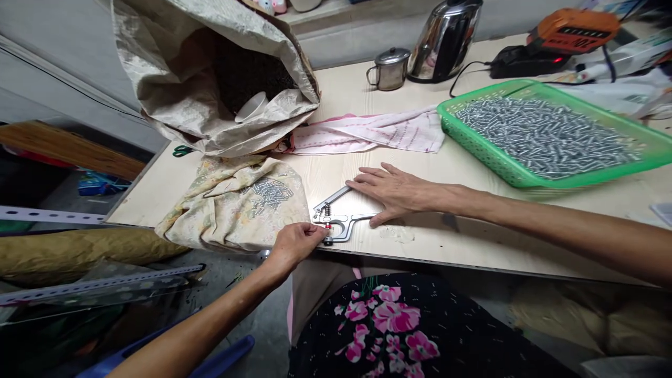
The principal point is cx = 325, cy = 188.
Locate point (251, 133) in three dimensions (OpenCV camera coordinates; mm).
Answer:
(-161, -160, 361)

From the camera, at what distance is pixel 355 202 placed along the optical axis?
0.335 m

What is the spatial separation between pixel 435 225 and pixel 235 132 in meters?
0.445

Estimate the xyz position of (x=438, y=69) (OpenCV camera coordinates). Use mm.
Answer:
(283, -393, 410)

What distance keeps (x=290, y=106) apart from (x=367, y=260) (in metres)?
0.494

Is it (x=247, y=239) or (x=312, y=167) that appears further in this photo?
(x=312, y=167)

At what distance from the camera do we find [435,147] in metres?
0.349

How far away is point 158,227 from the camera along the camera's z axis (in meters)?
0.396

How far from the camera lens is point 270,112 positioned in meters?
0.333

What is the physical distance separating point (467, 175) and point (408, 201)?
0.189 m

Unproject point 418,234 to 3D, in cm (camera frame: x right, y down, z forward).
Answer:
(15.8, 10.4, 27.9)

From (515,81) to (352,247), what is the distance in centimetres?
52.3

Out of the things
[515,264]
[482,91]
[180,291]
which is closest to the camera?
[515,264]

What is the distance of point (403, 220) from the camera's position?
0.970 feet

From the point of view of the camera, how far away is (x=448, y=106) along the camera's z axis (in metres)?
0.335

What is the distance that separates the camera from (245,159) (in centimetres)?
41.3

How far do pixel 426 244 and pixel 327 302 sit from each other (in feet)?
0.817

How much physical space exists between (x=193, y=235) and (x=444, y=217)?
503 mm

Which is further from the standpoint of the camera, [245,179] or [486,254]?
[245,179]

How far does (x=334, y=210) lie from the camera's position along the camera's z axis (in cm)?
33.7

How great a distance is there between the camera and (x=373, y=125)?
0.377 metres

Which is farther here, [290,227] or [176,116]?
[176,116]

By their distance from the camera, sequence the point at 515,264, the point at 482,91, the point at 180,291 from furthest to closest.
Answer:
the point at 180,291
the point at 482,91
the point at 515,264
